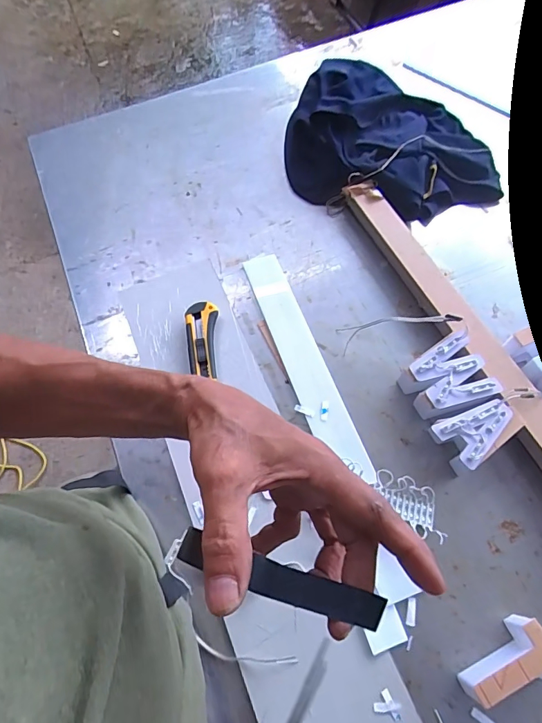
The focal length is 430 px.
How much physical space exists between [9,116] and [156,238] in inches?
71.22

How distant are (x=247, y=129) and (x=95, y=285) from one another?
38.8 centimetres

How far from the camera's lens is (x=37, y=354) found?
292mm

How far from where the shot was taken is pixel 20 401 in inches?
11.39

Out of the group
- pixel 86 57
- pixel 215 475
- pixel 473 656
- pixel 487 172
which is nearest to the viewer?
pixel 215 475

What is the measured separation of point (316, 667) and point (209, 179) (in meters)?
0.666

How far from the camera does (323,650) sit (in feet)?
1.364

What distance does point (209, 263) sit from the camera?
2.007 feet

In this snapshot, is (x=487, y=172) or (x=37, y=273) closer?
(x=487, y=172)

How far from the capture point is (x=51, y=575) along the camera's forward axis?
0.826 feet

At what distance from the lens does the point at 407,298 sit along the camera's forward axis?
1.894 feet

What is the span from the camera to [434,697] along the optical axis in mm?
400

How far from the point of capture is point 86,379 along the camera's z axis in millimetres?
283

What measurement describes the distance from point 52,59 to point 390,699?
9.264 feet

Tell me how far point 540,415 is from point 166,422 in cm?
41.8

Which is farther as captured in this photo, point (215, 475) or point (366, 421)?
point (366, 421)

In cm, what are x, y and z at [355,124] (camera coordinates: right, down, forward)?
(12.8, -35.8, 64.3)

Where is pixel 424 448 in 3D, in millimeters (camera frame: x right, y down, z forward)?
(179, 102, 499)

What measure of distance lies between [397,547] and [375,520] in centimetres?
1.8

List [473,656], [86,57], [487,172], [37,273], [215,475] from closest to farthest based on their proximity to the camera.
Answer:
[215,475] < [473,656] < [487,172] < [37,273] < [86,57]

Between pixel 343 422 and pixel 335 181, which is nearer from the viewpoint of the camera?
pixel 343 422

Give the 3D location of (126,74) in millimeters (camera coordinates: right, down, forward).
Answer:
(-710, -1404, 2088)

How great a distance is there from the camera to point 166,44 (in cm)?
218.7
